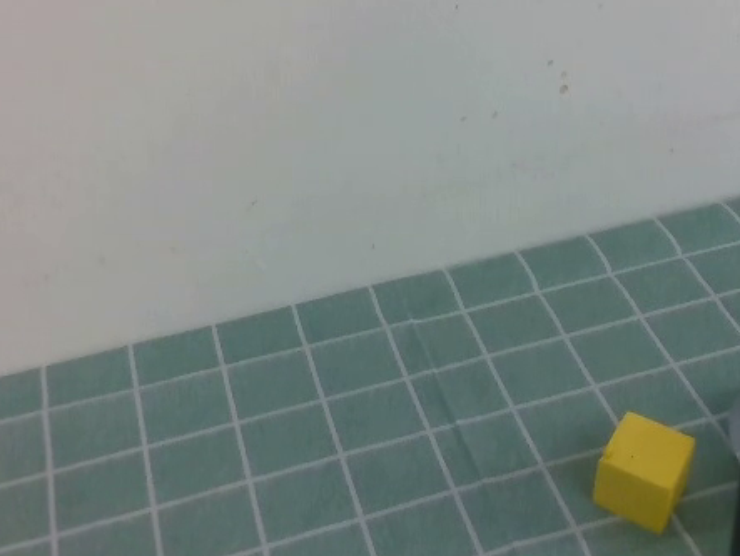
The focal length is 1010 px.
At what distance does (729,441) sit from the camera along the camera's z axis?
56.4 centimetres

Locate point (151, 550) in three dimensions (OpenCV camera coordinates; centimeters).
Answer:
(-11.3, 14.1, 54.1)

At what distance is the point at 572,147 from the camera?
655 millimetres

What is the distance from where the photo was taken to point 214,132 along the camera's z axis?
573 millimetres

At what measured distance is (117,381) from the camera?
0.64m

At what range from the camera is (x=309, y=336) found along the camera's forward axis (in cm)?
65.6

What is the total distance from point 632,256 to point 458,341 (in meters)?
0.15

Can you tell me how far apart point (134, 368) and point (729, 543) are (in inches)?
14.31

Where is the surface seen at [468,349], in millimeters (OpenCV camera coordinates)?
(62, 45, 636)

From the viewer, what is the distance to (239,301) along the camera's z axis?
0.66m

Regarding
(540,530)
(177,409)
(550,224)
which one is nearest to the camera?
(540,530)

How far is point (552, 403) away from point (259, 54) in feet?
0.85

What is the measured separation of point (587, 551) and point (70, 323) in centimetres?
33.4

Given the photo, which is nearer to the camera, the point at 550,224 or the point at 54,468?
the point at 54,468

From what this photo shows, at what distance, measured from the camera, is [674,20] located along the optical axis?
2.007 ft

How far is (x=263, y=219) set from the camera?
623 millimetres

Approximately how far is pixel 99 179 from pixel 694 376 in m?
0.36

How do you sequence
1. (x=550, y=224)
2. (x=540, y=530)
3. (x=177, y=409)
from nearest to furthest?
(x=540, y=530)
(x=177, y=409)
(x=550, y=224)

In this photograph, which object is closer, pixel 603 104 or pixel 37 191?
pixel 37 191

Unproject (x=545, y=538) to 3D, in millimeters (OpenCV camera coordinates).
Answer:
(91, 135, 525)

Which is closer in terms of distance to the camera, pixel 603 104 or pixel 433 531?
pixel 433 531

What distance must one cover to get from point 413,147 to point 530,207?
10.7cm

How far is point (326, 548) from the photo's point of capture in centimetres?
53.2
